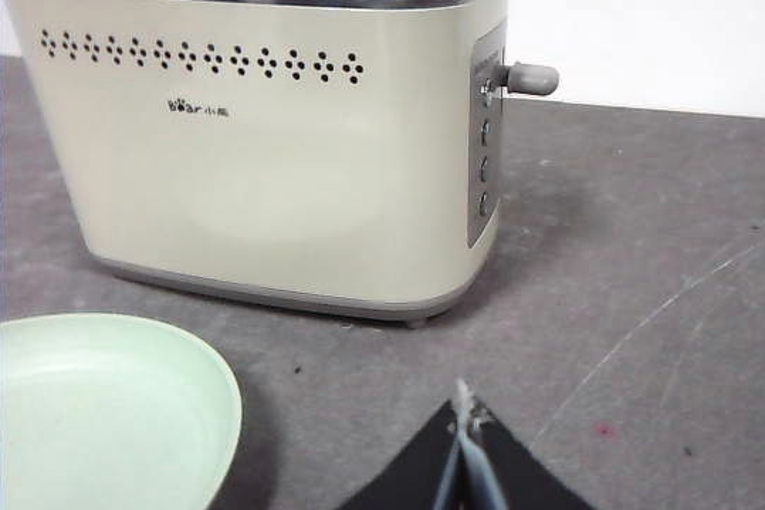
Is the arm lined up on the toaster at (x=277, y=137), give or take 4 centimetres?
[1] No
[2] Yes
[1] No
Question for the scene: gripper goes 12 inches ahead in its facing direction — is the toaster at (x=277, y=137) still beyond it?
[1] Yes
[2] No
[2] No
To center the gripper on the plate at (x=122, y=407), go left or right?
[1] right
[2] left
[2] left
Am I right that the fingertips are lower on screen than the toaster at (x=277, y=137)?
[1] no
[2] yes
[2] yes
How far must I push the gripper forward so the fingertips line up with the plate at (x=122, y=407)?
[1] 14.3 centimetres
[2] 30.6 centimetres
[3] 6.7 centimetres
[1] 14.3 centimetres
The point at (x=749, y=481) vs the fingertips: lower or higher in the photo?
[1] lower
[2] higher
[1] lower
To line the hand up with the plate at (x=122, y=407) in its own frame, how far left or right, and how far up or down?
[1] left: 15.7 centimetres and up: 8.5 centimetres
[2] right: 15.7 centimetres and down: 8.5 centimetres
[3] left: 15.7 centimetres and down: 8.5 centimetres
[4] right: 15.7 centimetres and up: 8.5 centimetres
[3] left: 15.7 centimetres and down: 8.5 centimetres
